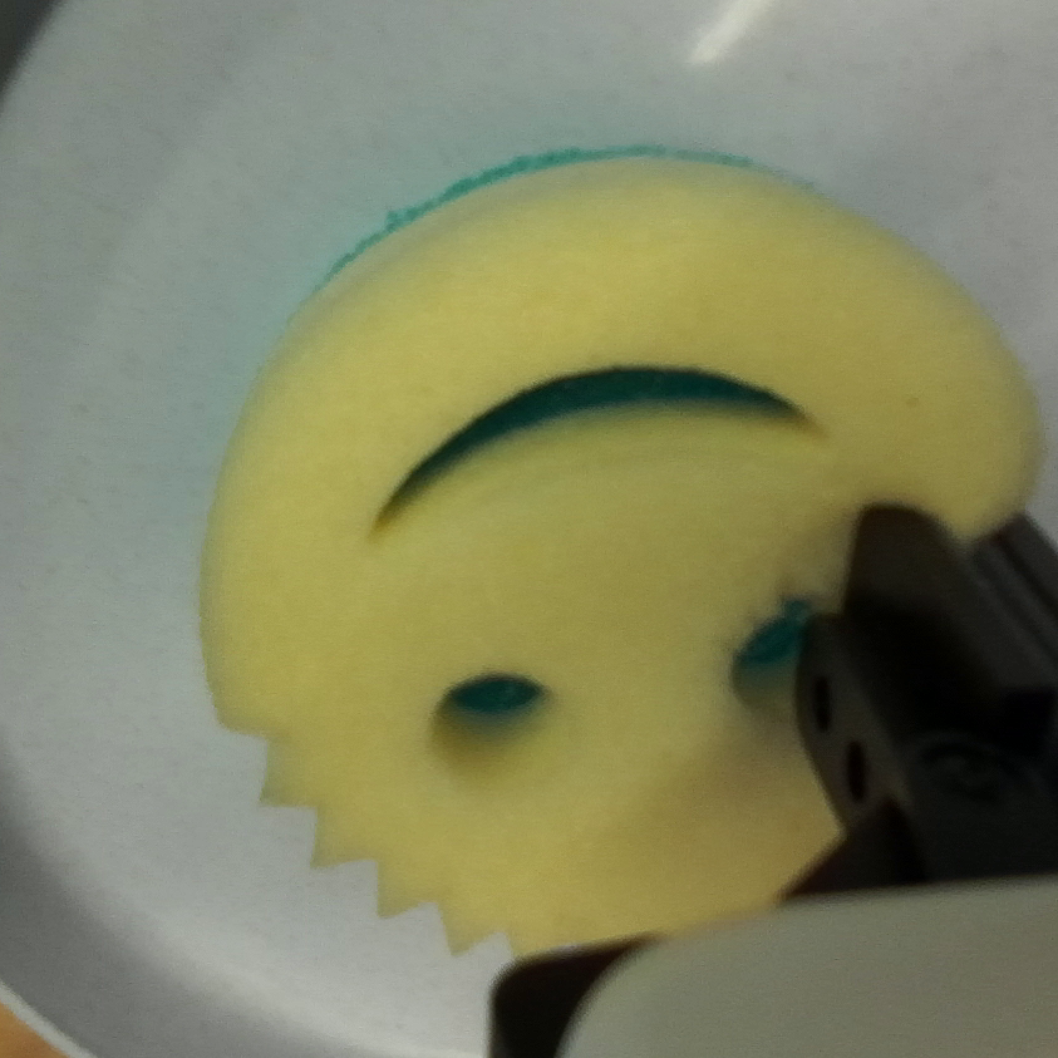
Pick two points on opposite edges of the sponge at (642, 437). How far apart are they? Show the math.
Real size ≈ 10.0 cm
Edges: (380, 905), (786, 181)
Size in the image = √((786 − 380)² + (905 − 181)²) = 830 px
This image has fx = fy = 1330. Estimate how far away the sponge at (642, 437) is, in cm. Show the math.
Distance from the camera = focal length × real size / size in the image = 1330 × 10.0 / 830 = 16.0 cm
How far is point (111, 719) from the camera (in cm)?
20.5
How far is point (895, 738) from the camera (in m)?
0.121
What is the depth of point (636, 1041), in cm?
7.2
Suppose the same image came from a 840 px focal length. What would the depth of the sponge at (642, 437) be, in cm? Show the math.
Distance from the camera = focal length × real size / size in the image = 840 × 10.0 / 830 = 10.1 cm
